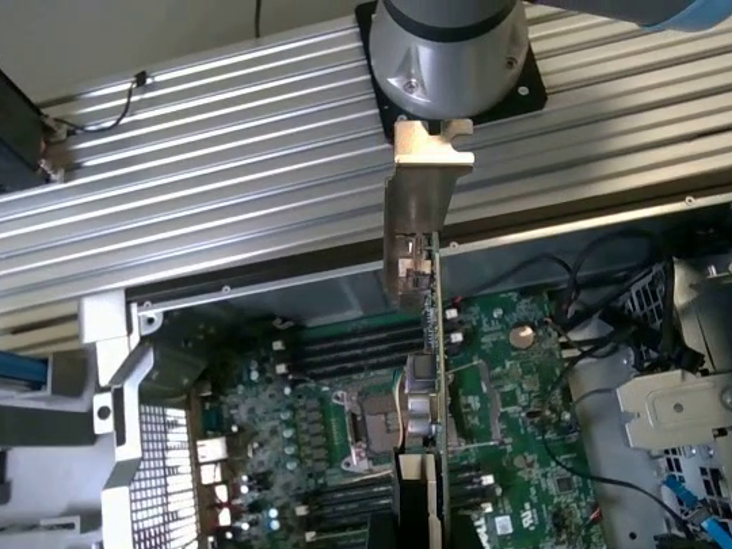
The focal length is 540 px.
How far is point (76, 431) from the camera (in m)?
0.46
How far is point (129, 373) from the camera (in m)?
0.33
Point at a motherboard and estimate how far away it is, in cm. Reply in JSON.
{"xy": [308, 407], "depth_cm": 44.7}
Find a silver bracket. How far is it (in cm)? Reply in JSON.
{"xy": [675, 407], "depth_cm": 34.7}
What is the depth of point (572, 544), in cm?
41.0
